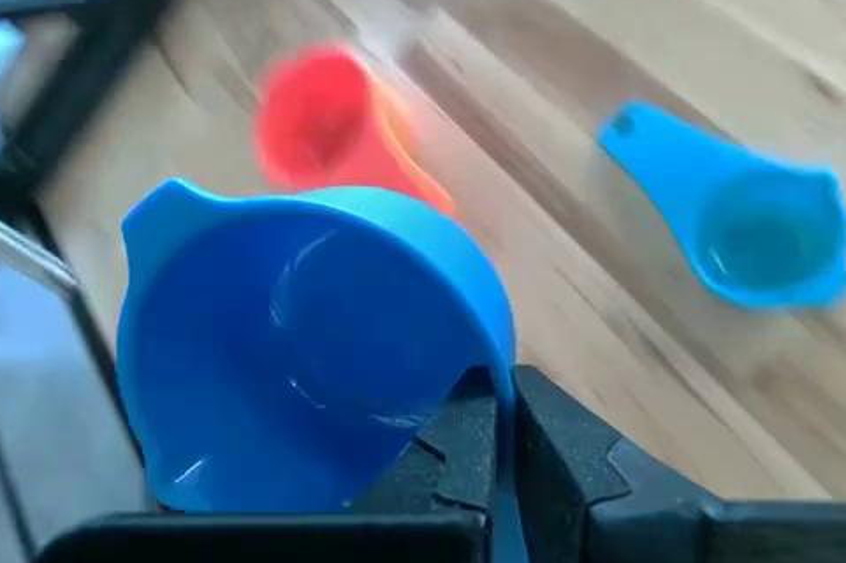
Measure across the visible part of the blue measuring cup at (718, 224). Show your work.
Real size ≈ 5.9 cm
Edge pixels: (699, 277), (746, 150)
Apparent size = √((746 - 699)² + (277 - 150)²) = 135 px
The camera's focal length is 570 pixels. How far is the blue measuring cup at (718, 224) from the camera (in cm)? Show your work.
Depth = focal length × real size / apparent size = 570 × 5.9 / 135 = 24.9 cm
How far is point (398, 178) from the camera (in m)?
0.297
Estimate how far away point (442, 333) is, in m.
0.131
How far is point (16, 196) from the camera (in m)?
0.513
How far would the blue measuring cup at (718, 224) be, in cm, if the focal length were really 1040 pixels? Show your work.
Depth = focal length × real size / apparent size = 1040 × 5.9 / 135 = 45.5 cm
